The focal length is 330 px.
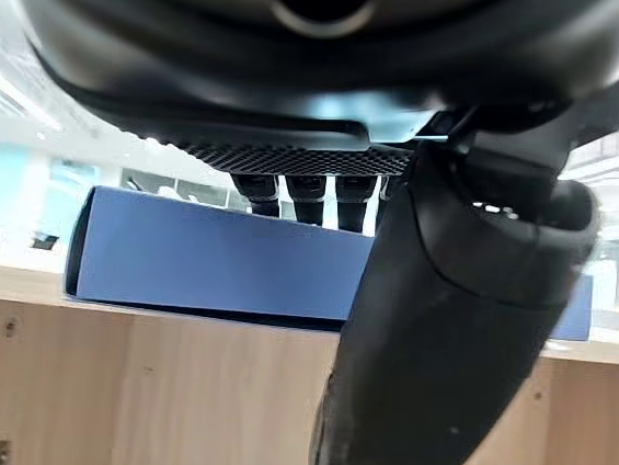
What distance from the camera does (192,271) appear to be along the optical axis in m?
0.103

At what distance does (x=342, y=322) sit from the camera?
0.109 meters

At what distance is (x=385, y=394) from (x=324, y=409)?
0.027m

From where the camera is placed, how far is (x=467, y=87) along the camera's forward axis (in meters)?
0.046

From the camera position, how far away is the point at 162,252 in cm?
10.2

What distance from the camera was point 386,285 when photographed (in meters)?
0.063

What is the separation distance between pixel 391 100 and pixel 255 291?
7.4cm

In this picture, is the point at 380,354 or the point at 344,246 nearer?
the point at 380,354

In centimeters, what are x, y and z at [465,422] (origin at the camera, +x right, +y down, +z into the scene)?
(3.3, 4.0, 6.7)

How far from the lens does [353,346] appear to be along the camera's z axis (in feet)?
0.239

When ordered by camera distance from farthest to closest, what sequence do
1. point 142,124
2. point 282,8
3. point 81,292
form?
1. point 81,292
2. point 142,124
3. point 282,8

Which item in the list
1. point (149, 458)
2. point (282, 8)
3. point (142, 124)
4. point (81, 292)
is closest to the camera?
point (282, 8)

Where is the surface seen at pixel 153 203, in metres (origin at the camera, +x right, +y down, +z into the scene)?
(-0.044, -0.008, 0.099)

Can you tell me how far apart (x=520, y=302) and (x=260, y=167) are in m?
0.074

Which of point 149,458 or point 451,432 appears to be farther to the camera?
point 149,458

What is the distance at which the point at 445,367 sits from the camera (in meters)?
0.061

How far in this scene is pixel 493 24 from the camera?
0.127ft

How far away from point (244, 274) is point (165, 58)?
69 millimetres

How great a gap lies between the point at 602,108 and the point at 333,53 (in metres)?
0.043

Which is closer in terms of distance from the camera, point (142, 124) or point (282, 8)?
point (282, 8)

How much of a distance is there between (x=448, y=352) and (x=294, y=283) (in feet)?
0.187

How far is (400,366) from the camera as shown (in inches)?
2.53

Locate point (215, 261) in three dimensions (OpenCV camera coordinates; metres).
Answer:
(-0.028, 0.009, 0.104)
